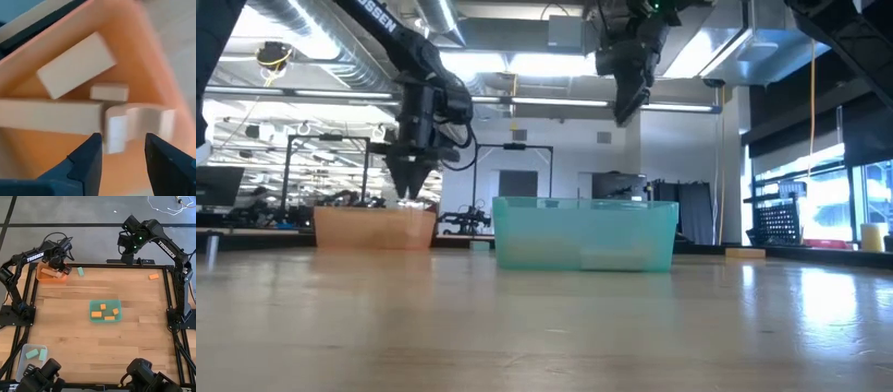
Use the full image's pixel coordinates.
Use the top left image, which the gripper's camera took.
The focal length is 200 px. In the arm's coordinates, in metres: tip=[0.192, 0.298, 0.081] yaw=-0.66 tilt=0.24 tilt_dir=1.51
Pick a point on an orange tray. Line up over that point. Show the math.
Orange tray: pixel (152, 78)
Going straight down, the gripper lands at: (126, 128)
Gap right in the picture ≈ 0.022 m
Gap up in the picture ≈ 0.037 m
Picture right, in the arm's axes = (cos(yaw), sin(yaw)) = (cos(-0.66), sin(-0.66)) = (0.790, -0.613)
Picture up, in the arm's axes = (-sin(yaw), cos(yaw)) = (0.613, 0.790)
Move = gap right × picture right + gap up × picture up = 0.022 × (0.790, -0.613) + 0.037 × (0.613, 0.790) = (0.040, 0.016) m
New position = tip + move = (0.192, 0.298) + (0.040, 0.016) = (0.232, 0.314) m
Distance to move = √(0.040² + 0.016²) = 0.043 m
Lined up before the move (within 0.02 m)? 0.043 ≥ 0.02, so no
